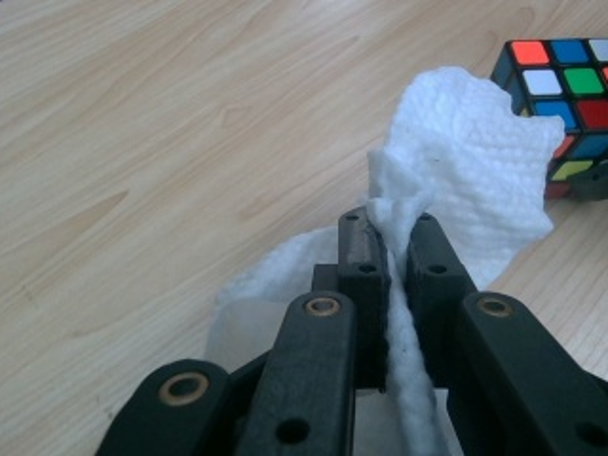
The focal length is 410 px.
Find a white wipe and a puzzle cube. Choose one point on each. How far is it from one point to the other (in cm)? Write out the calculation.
White wipe: pixel (458, 166), depth ≈ 10.3 cm
Puzzle cube: pixel (569, 78), depth ≈ 18.0 cm
Gap in the image plane ≈ 8.6 cm
Depth gap = 18.0 - 10.3 = 7.7 cm
Distance = √(gap in the image plane² + depth gap²) = √(8.6² + 7.7²) = 11.5 cm
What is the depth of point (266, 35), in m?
0.28
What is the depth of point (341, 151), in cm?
23.2
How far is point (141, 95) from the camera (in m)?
0.25
